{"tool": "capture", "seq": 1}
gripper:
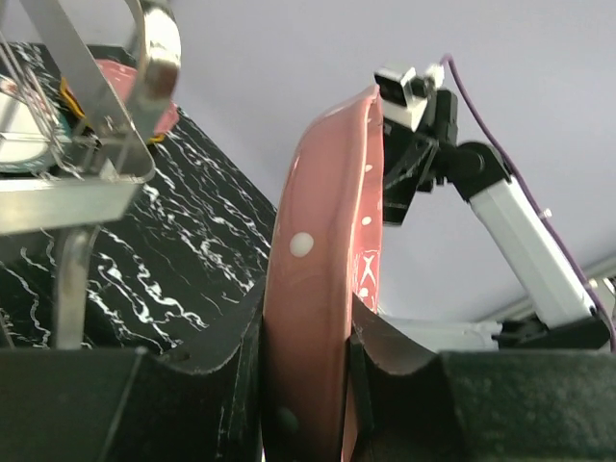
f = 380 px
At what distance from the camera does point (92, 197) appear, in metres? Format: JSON {"answer_m": 0.161}
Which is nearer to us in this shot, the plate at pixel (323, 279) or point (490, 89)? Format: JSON {"answer": "plate at pixel (323, 279)"}
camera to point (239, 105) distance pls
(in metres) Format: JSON {"answer_m": 0.864}
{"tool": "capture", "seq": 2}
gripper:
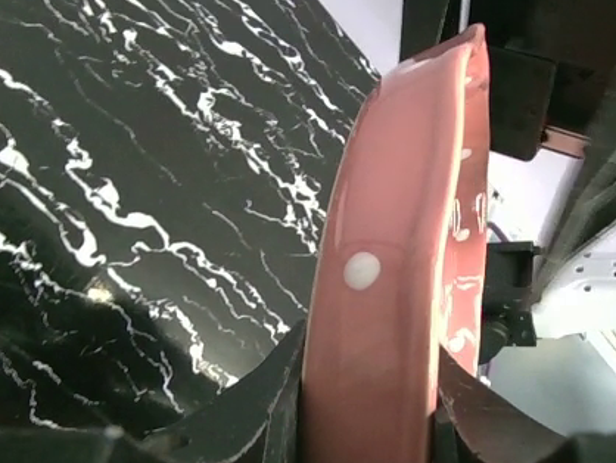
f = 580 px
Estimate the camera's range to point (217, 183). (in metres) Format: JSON {"answer_m": 0.496}
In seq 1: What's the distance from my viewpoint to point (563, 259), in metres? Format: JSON {"answer_m": 0.438}
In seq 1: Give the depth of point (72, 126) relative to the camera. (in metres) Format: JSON {"answer_m": 0.637}
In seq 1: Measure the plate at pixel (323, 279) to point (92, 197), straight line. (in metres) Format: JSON {"answer_m": 0.121}
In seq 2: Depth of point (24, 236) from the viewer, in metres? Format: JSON {"answer_m": 0.385}
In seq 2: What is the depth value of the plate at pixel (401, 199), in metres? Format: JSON {"answer_m": 0.104}
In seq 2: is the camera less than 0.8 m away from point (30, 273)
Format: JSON {"answer": true}
